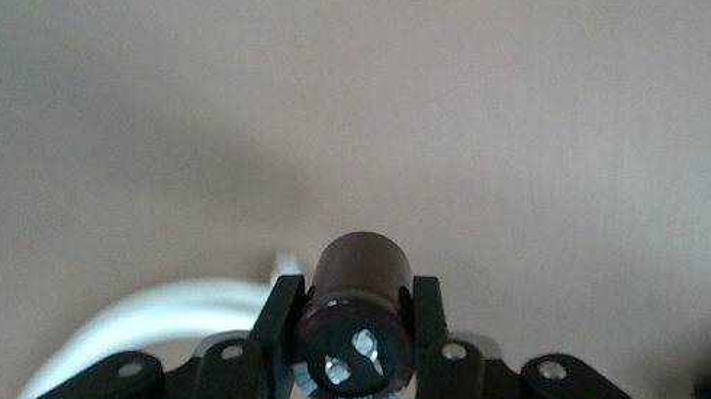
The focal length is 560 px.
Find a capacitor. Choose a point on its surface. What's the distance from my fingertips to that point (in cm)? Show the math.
Where the fingertips would meet: at (356, 329), depth ≈ 16.4 cm
Capacitor: at (353, 331), depth ≈ 13.1 cm
Ahead = object depth - fingertip depth = 13.1 - 16.4 = -3.3 cm
Right of the fingertips ≈ 0.1 cm
Down from the fingertips ≈ -1.2 cm
Total distance = √(ahead² + right² + down²) = √((-3.3)² + 0.1² + (-1.2)²) = 3.5 cm
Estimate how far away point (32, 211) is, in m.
0.230
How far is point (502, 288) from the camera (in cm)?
24.8
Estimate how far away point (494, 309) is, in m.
0.249
